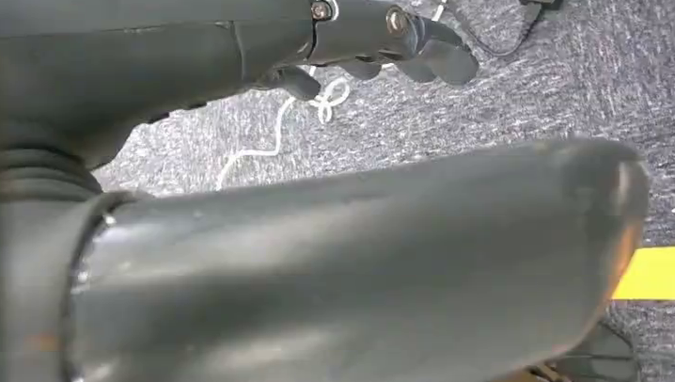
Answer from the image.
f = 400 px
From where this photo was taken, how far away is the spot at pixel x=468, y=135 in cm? 60.6cm.
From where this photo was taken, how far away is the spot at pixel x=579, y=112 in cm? 50.9cm.
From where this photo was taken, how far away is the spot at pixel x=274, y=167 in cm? 85.2cm.
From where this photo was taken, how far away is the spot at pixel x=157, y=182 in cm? 110.3cm.
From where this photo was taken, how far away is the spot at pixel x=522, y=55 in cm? 56.4cm.
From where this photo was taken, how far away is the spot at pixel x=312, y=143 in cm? 79.7cm.
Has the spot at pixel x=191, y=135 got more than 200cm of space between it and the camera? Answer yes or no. No.
